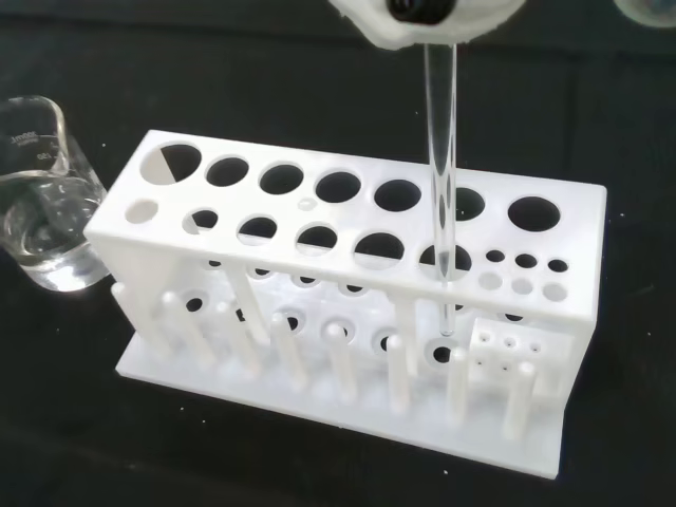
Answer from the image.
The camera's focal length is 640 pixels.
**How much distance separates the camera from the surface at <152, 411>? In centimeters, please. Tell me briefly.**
It's about 34.2 centimeters away.

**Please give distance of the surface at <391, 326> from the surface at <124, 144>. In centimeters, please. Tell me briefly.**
Best guess: 25.3 centimeters.

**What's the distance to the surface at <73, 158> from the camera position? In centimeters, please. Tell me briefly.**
I'd say 34.4 centimeters.

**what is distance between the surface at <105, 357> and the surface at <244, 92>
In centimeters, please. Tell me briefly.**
Around 23.0 centimeters.

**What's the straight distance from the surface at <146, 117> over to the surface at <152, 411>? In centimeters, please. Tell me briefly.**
It's about 24.1 centimeters.

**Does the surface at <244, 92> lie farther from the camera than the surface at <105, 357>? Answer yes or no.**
Yes

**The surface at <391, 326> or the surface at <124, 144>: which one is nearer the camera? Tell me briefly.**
The surface at <391, 326> is closest.

